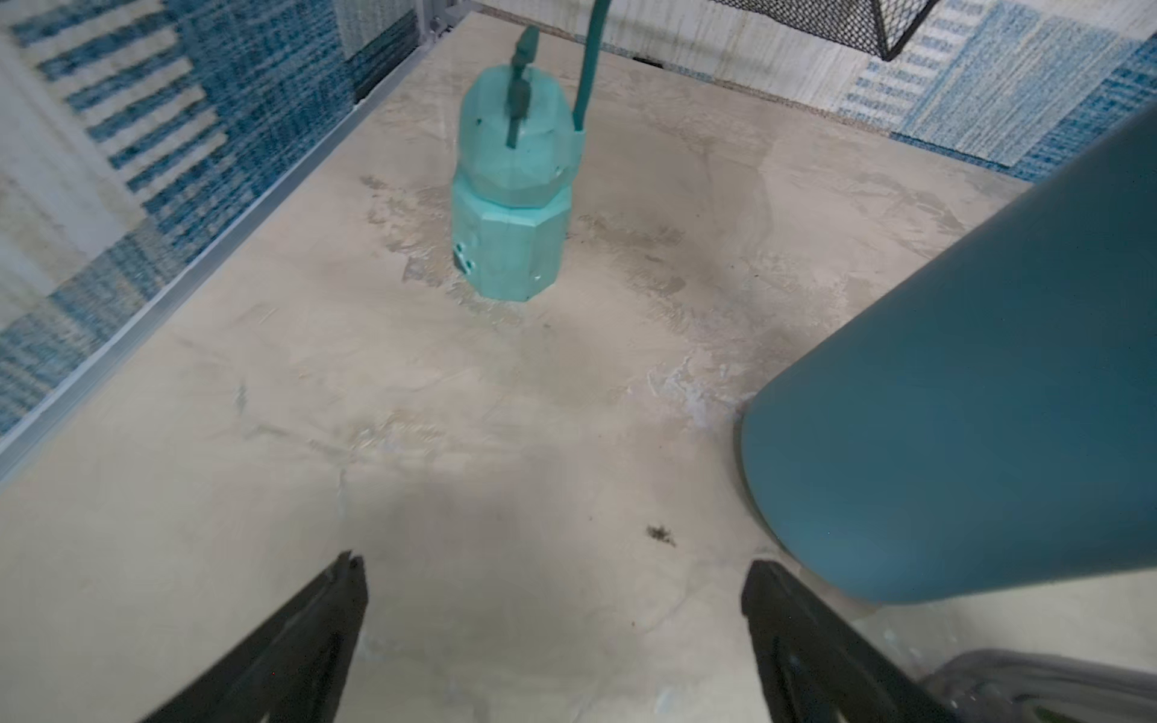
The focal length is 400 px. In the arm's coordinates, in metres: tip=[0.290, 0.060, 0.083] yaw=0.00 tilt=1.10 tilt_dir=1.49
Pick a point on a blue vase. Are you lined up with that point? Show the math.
Blue vase: at (940, 407)
Where the gripper would land if lowered vertically: (530, 611)
Gap right in the picture ≈ 0.103 m
Gap up in the picture ≈ 0.038 m
Picture right, in the arm's axes = (cos(yaw), sin(yaw)) = (cos(0.00), sin(0.00)) = (1.000, 0.000)
Picture up, in the arm's axes = (-sin(yaw), cos(yaw)) = (0.000, 1.000)
Move = gap right × picture right + gap up × picture up = 0.103 × (1.000, 0.000) + 0.038 × (0.000, 1.000) = (0.103, 0.038) m
New position = tip + move = (0.290, 0.060) + (0.103, 0.038) = (0.393, 0.098) m
Distance to move = √(0.103² + 0.038²) = 0.110 m
Lined up (within 0.02 m)? 0.110 ≥ 0.02, so no
